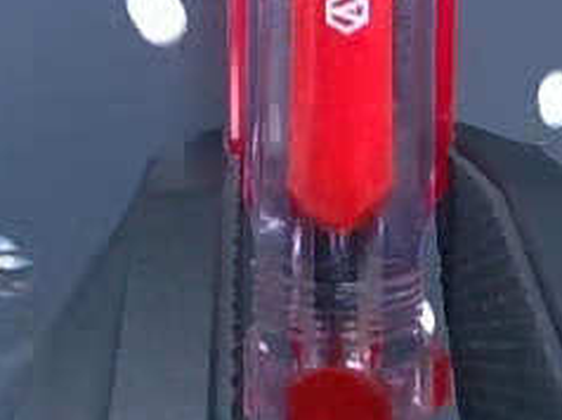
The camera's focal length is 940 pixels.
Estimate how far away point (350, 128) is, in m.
0.087
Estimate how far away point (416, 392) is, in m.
0.095
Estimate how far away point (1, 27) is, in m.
0.103
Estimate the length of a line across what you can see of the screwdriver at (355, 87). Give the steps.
Real size: about 2.2 cm
Opposite edges: (230, 86), (452, 88)
Apparent size = sqrt((452 - 230)^2 + (88 - 86)^2) = 222 px
